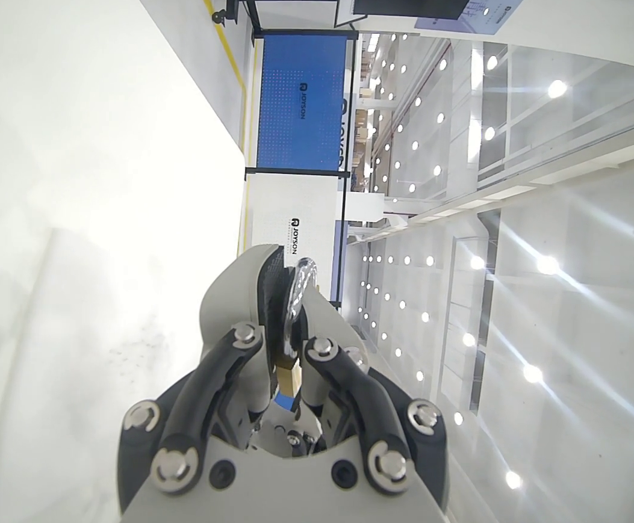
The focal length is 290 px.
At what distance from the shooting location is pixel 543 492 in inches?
158.20

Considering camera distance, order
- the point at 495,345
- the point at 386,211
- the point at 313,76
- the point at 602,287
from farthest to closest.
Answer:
1. the point at 386,211
2. the point at 495,345
3. the point at 602,287
4. the point at 313,76

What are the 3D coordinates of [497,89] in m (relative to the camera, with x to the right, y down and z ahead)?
(3.021, -2.888, 5.007)

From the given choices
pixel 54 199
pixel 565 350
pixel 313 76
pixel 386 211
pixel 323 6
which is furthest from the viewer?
pixel 386 211

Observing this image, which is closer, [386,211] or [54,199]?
[54,199]

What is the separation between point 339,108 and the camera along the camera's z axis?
10.203 feet

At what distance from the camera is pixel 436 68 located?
617.4 centimetres

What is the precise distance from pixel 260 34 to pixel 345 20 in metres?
1.04

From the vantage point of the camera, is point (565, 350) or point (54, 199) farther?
point (565, 350)

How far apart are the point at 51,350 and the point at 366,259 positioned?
833.6 centimetres

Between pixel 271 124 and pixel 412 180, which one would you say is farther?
pixel 412 180

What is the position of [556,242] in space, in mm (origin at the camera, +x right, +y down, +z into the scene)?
(3459, -269, 4303)

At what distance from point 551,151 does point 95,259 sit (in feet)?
18.01

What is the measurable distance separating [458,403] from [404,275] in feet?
10.35

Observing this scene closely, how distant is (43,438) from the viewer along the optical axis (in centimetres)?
17.3

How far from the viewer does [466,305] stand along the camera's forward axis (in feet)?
19.04

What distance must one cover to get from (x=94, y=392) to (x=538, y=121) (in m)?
5.76

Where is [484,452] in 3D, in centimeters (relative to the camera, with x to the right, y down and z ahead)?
(302.5, 342.8, 506.6)

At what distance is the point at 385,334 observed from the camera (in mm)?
8228

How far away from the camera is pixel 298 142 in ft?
10.27

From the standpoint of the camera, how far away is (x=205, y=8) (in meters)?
1.83

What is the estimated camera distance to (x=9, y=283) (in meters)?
0.15

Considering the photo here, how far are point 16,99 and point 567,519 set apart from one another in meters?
6.19
